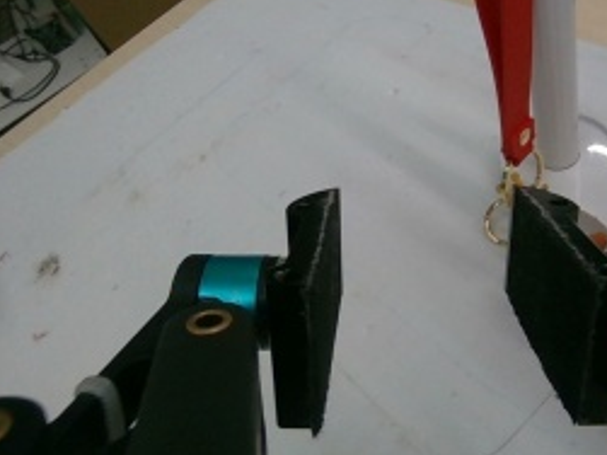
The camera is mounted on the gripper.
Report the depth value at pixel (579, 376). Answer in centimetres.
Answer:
~7.6 cm
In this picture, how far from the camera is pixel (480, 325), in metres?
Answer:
~0.229 m
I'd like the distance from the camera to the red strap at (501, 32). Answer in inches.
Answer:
~6.9 in
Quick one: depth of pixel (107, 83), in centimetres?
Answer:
~50.8 cm
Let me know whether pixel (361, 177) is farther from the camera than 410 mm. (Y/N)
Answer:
N
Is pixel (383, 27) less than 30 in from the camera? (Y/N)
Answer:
Y
